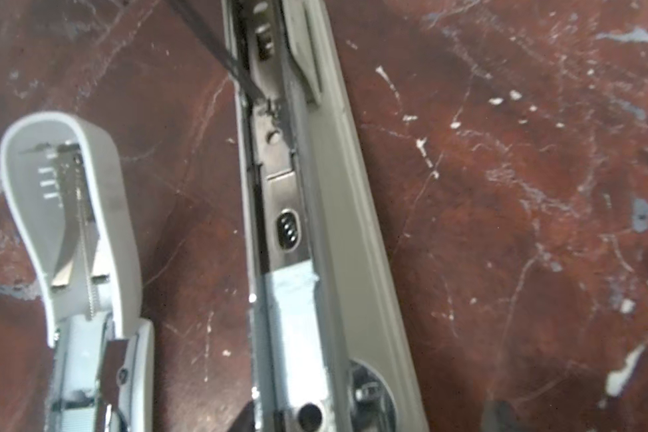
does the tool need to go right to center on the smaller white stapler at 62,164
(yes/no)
no
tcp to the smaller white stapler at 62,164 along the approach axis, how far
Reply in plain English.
The fingertips would draw even with the smaller white stapler at 62,164 after a forward move of 5 cm.
